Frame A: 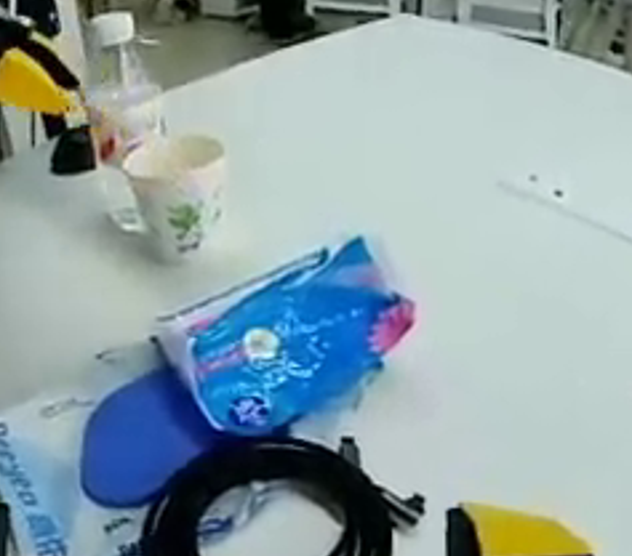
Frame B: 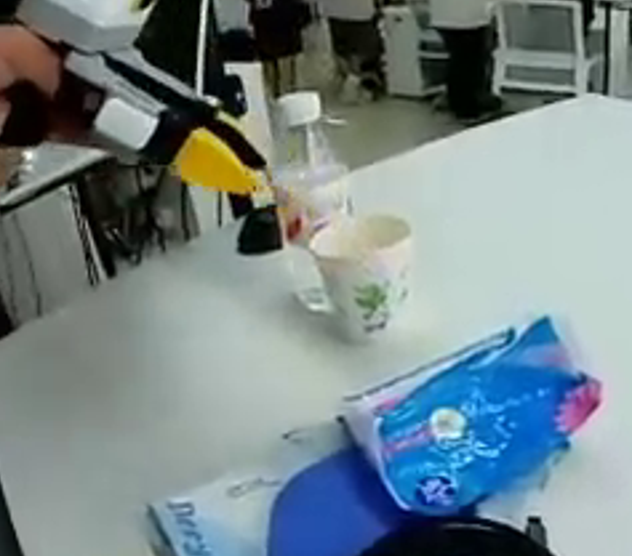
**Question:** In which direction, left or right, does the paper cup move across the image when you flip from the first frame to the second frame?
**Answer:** Right.

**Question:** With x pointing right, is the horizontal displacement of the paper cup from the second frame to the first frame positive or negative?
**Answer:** Negative.

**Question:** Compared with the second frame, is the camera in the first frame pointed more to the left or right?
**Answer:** Right.

